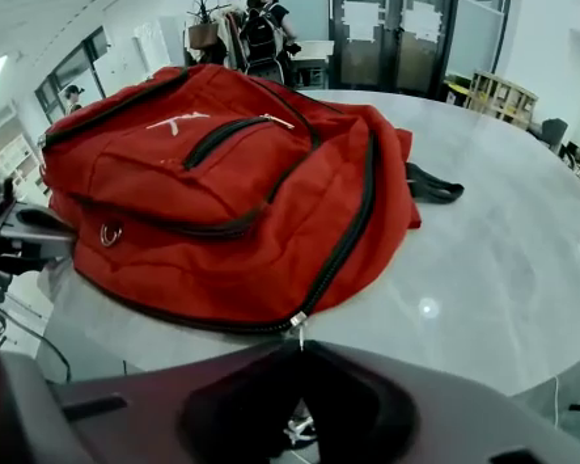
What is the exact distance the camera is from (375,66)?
2.273 meters

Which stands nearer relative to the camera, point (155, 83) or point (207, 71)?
point (155, 83)

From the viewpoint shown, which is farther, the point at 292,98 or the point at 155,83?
the point at 292,98

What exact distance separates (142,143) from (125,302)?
13.6cm

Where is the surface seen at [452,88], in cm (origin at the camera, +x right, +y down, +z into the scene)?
(235.4, -219.4, 206.5)

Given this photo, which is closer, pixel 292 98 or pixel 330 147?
pixel 330 147

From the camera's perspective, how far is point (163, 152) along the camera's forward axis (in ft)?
0.472

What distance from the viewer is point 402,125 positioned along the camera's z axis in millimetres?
321

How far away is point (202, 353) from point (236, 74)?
1.008 ft

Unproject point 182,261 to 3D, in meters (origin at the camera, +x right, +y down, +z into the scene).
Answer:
(-0.078, 0.021, 0.135)

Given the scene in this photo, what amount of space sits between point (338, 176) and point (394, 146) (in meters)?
0.066

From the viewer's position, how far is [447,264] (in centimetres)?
13.2

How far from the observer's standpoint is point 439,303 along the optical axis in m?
0.113

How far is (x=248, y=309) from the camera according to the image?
118 mm

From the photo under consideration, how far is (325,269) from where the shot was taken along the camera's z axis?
0.415ft

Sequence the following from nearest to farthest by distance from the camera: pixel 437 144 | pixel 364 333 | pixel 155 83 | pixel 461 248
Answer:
1. pixel 364 333
2. pixel 461 248
3. pixel 155 83
4. pixel 437 144

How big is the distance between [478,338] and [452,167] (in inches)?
9.14

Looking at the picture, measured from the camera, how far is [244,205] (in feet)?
0.482

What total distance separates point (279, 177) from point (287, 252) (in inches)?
3.00

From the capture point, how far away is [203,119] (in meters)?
0.170

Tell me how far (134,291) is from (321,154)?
0.206 meters

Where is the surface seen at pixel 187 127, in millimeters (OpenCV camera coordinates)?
(-92, -94, 159)

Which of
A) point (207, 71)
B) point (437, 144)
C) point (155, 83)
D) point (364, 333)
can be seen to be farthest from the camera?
point (437, 144)
